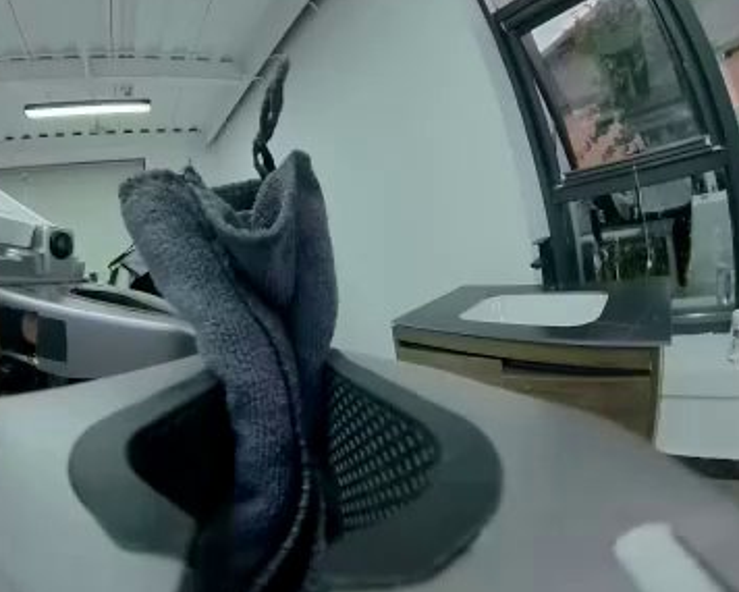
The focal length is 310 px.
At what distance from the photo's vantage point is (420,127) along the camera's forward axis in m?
1.458

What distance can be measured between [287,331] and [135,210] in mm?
58

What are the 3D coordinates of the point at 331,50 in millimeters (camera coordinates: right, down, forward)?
(-192, -1645, 1700)

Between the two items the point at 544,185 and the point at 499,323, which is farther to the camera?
the point at 544,185

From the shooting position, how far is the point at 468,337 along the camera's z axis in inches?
39.01

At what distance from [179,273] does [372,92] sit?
6.262 feet

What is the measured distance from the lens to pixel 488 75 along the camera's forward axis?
1.120m

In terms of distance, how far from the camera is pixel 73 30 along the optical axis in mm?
1087

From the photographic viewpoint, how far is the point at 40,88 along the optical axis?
1.460 m

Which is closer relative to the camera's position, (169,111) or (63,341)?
(63,341)

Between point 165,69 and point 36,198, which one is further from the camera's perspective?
point 36,198

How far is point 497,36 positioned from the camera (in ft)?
3.843

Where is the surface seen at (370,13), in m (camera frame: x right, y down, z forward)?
(0.097, -1.616, 1.374)

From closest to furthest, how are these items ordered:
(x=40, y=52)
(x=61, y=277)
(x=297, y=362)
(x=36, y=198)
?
1. (x=297, y=362)
2. (x=61, y=277)
3. (x=40, y=52)
4. (x=36, y=198)

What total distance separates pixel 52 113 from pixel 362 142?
9.058 ft

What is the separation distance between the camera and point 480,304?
1220mm

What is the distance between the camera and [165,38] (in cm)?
162.1

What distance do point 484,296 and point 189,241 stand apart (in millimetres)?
1325

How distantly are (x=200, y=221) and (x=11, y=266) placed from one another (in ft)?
0.419

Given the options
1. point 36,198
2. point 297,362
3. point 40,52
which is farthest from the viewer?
point 36,198

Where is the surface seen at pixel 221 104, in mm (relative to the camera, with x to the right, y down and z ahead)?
(-1734, -2231, 2966)

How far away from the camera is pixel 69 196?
9.270ft
